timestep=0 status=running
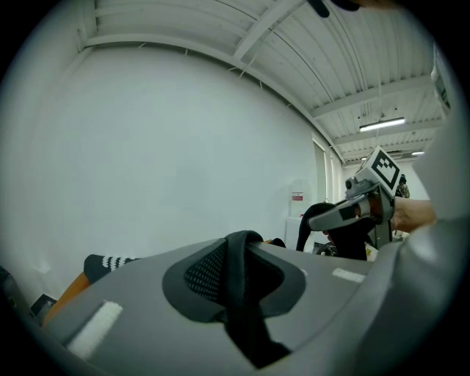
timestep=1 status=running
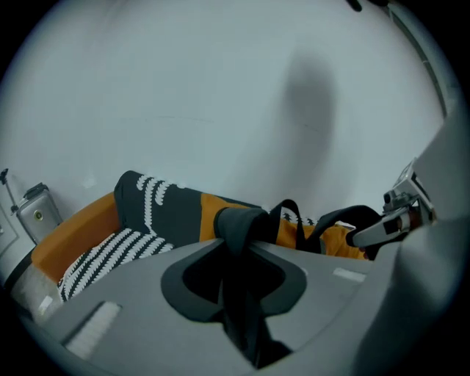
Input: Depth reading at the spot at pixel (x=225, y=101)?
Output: 34.4cm.
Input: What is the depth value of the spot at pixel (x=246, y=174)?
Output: 44.2cm.
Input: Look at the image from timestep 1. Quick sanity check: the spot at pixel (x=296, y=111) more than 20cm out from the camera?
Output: Yes.
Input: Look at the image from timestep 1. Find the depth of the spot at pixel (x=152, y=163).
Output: 47.0cm.
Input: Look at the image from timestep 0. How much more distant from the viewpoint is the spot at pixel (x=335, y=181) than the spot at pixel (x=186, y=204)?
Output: 284.7cm.
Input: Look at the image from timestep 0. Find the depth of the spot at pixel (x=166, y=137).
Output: 75.4cm.
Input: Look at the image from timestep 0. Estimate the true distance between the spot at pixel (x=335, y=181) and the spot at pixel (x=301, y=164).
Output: 351.4cm.
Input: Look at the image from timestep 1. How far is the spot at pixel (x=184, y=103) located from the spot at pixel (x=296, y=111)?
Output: 42.6cm.
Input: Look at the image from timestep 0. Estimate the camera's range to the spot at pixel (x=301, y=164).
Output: 180.3cm.
